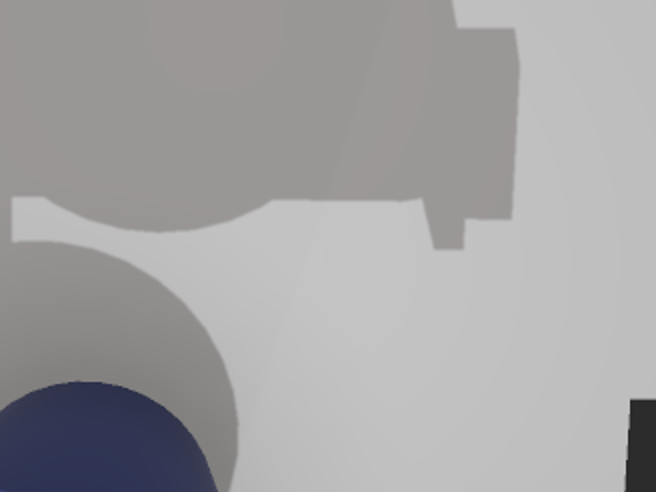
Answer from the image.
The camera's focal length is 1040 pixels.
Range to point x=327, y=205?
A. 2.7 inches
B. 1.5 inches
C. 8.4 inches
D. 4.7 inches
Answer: C
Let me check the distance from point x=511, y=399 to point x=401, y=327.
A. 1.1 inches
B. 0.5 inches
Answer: A
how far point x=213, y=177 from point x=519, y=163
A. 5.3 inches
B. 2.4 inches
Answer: B
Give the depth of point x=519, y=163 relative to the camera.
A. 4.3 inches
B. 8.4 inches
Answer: B
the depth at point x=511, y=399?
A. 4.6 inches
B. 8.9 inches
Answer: B
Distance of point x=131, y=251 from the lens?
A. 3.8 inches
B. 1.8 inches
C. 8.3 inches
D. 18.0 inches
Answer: C
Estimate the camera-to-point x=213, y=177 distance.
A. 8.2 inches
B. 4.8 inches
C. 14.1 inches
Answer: A
